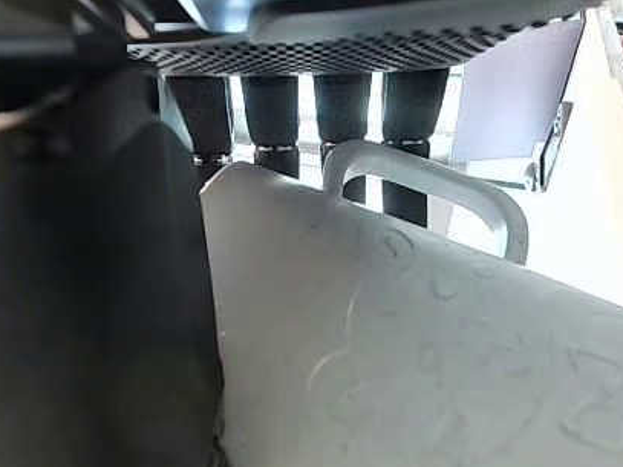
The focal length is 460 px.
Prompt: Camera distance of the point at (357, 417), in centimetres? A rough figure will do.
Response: Close to 7 centimetres.

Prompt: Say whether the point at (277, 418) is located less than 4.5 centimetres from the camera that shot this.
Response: No.

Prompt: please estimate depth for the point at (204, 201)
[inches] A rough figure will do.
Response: The depth is 4 inches.

